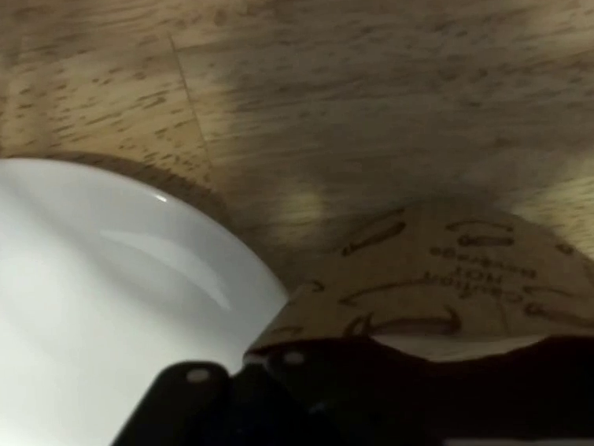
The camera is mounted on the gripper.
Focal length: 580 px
Judge whether the white plate seen at (27, 336) lies more than 500 mm away from the camera.
Answer: Nope
how far away is the cardboard cup sleeve seen at (474, 273) from the camera in this shot
Use a full sentence.
Answer: Along the camera's viewing axis, the cardboard cup sleeve seen at (474, 273) is 133 mm out.
Tell me the distance from the camera to the surface at (403, 87). Use a full sentence.
Answer: The surface at (403, 87) has a depth from the camera of 165 mm.
Let me know whether the surface at (91, 268) is farther from the camera than 500 mm.
Answer: Nope
The surface at (79, 65) is how far from the camera? Use a full sentence.
Answer: The distance from the camera to the surface at (79, 65) is 178 mm.
Relative to the camera, is the surface at (171, 48) farther off than the surface at (47, 366)?
Answer: Nope
Straight-line distance, the white plate seen at (27, 336) to the surface at (403, 87)? Use a full sentence.
Answer: The distance from the white plate seen at (27, 336) to the surface at (403, 87) is 153 mm.
